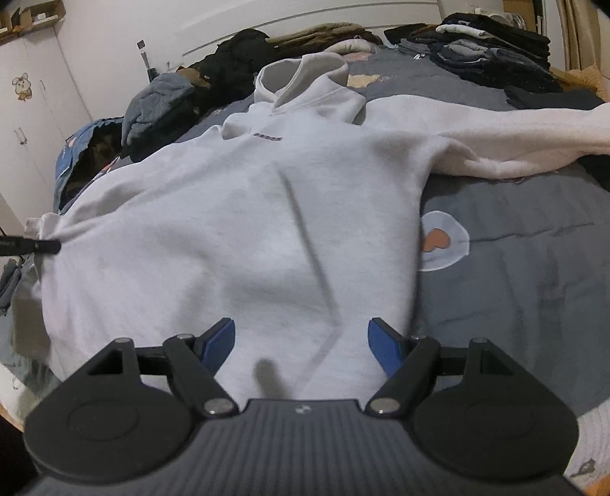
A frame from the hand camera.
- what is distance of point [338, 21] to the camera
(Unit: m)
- 1.296 m
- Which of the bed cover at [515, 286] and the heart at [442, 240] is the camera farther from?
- the heart
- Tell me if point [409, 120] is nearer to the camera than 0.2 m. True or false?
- false
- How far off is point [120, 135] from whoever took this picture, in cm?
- 112.7 cm
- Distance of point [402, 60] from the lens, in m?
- 0.892 m
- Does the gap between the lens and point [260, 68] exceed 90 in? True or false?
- false
